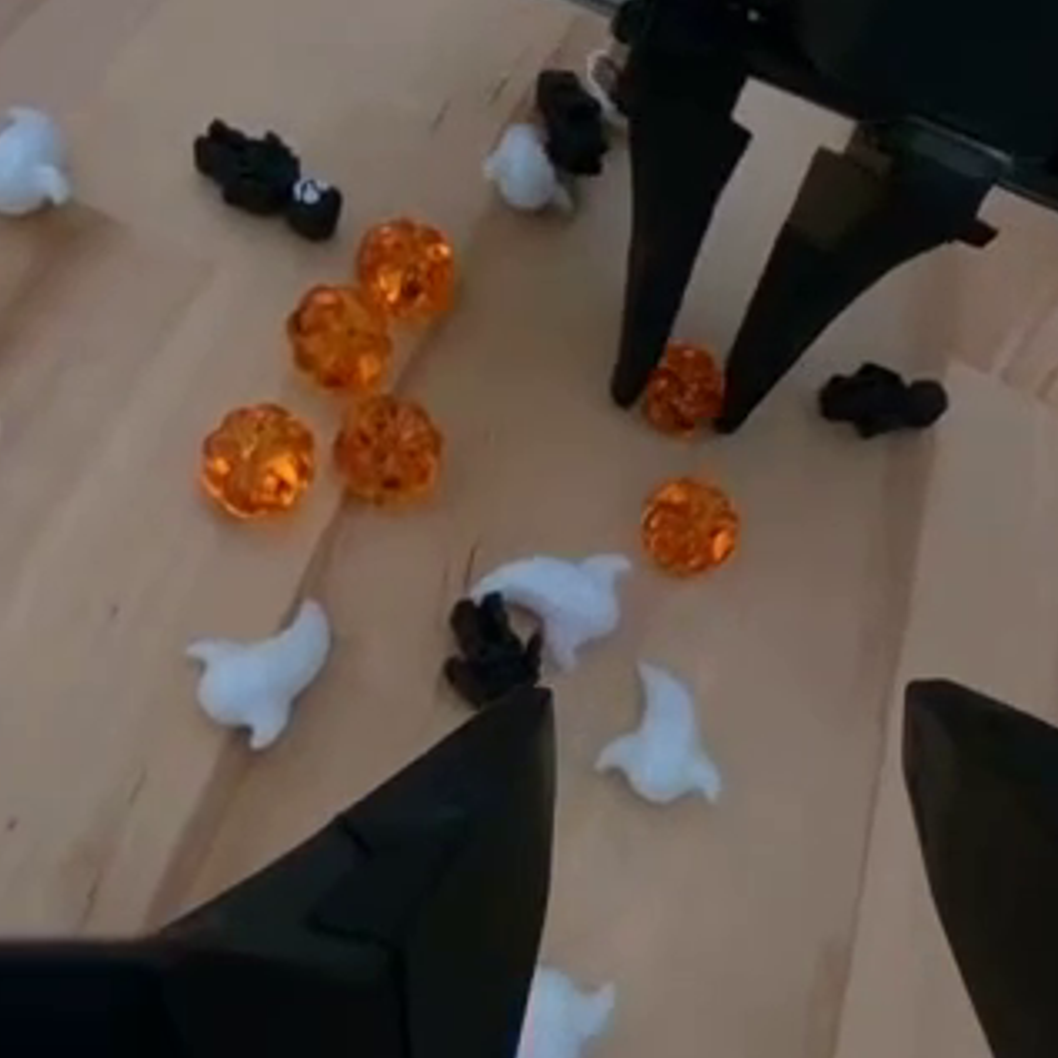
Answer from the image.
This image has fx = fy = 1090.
Sliding the camera sideways to get the orange pumpkin trinket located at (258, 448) out of the shot quickest, which way should it move, right or left?
a: right
b: left
Answer: a
Which side of the image is free of the orange pumpkin trinket, right or left?
a: left
b: right
Answer: b
